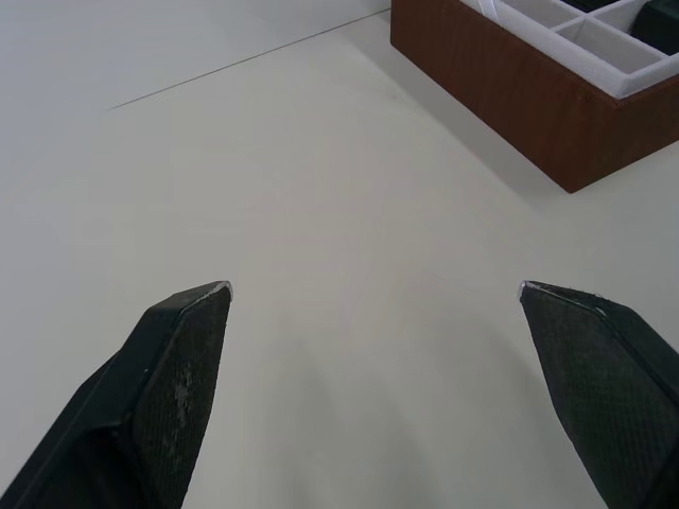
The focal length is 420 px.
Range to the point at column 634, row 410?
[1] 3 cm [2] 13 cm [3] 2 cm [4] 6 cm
4
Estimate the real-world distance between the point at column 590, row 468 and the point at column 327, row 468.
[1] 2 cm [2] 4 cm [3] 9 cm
3
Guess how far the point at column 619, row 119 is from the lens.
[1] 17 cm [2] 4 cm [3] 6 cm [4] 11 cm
1
